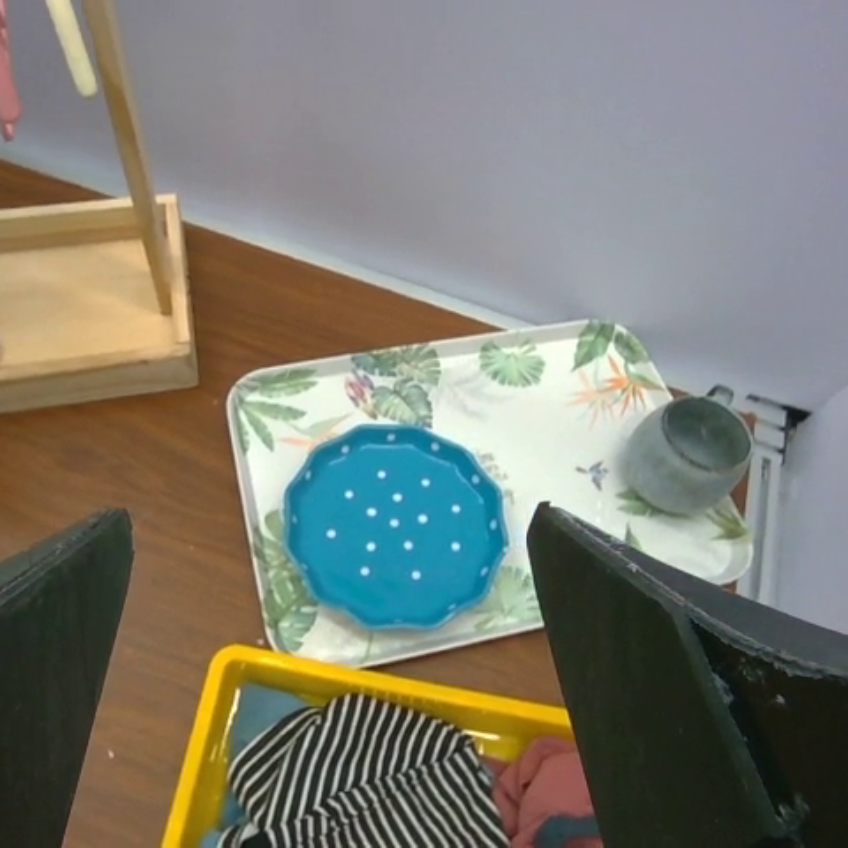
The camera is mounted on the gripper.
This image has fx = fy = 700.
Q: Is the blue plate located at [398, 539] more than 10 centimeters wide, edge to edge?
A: Yes.
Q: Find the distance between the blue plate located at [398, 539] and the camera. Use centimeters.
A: 61.5 centimeters.
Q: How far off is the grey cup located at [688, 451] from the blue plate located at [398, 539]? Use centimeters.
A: 27.2 centimeters.
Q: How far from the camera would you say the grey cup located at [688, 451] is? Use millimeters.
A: 620 millimeters.
